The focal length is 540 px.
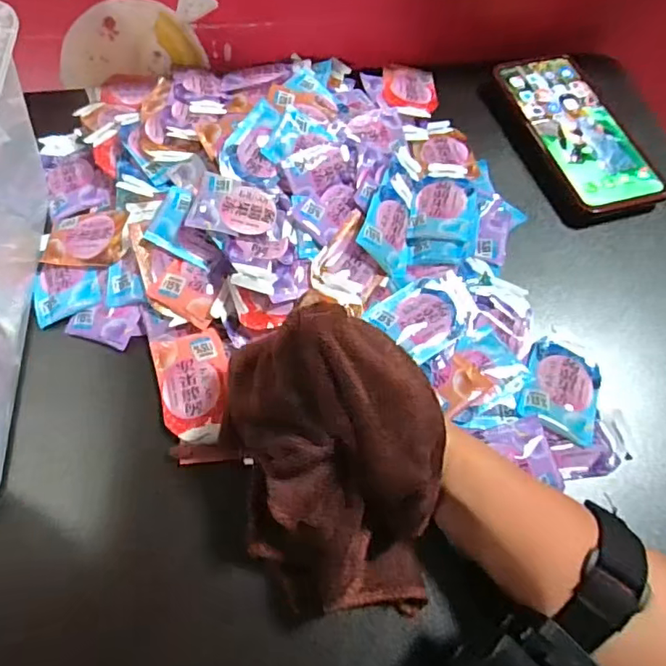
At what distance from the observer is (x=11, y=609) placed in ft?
1.075

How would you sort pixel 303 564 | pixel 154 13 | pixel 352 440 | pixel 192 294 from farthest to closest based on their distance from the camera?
pixel 154 13
pixel 192 294
pixel 303 564
pixel 352 440

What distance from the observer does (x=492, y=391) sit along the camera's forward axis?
1.196ft

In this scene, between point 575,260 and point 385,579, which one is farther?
point 575,260

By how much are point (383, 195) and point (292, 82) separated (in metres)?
0.125

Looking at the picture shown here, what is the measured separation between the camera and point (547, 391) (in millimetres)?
376

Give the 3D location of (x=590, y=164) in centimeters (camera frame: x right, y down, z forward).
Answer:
(20.8, -13.9, 45.4)

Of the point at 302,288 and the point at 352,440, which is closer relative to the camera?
the point at 352,440

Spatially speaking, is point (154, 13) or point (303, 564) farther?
point (154, 13)

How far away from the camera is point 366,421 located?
0.261 meters

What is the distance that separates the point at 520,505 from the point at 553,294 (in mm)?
180

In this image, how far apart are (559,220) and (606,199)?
4.1cm

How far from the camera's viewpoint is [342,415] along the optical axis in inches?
10.22

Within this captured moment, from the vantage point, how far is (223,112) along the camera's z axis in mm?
423

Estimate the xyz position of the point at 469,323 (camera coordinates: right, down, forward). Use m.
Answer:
(0.093, -0.008, 0.388)

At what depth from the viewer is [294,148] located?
38.7 cm

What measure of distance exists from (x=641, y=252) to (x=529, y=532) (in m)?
0.270

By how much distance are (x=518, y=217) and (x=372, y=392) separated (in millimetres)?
245

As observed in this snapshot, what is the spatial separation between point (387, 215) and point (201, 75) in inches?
8.32

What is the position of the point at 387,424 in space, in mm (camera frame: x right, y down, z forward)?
(24, 42, 266)

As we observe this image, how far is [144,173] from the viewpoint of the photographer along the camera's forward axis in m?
0.383

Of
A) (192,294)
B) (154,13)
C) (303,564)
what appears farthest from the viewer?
(154,13)

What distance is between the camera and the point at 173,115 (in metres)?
0.406
